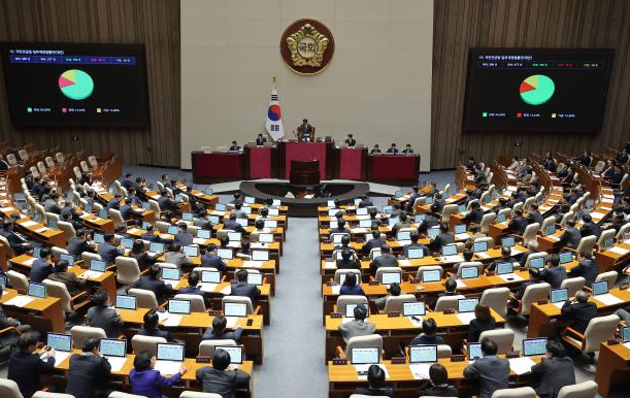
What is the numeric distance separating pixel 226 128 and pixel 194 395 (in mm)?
17505

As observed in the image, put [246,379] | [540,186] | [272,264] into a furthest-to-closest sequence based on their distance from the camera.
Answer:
[540,186] > [272,264] > [246,379]

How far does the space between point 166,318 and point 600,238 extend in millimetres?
8940

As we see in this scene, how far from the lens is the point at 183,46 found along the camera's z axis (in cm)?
2089

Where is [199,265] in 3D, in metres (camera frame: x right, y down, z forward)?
(-2.24, 1.29, 10.02)

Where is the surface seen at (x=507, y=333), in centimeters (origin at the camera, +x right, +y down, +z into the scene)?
(248, 173, 669)

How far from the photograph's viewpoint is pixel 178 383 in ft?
20.3

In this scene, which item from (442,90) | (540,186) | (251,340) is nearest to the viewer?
(251,340)

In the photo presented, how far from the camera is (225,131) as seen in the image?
71.8 feet

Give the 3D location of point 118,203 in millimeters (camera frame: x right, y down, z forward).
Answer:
(-5221, 123, 13721)

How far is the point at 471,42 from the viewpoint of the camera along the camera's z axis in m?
21.7

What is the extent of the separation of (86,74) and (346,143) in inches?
434

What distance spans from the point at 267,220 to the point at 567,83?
50.0 ft

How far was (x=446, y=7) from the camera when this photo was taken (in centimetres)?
2151

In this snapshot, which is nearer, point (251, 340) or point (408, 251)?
point (251, 340)

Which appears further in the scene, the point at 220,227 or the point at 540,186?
the point at 540,186

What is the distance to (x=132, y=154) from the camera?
22956 mm

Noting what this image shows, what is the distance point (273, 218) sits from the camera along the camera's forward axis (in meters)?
13.8

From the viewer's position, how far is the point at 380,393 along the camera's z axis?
18.3 feet

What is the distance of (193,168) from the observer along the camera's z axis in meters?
20.2

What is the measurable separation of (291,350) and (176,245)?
3281 millimetres

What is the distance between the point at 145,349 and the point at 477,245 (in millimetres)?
6966

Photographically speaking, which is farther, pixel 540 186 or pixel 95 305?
pixel 540 186
